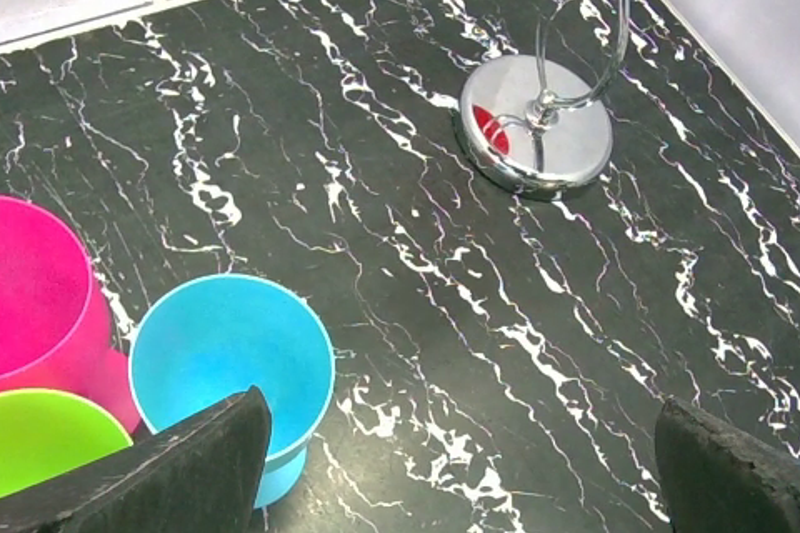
1. In the camera's image, would moving the green cup at x=17, y=438 straight to the left head it toward the blue cup at x=229, y=333?
no
2. Would a robot that believes the blue cup at x=229, y=333 is further right than the pink cup at x=29, y=318 in this view be mistaken?
no
3. Viewed upside down, would the green cup at x=17, y=438 look higher in the photo than the blue cup at x=229, y=333?
yes
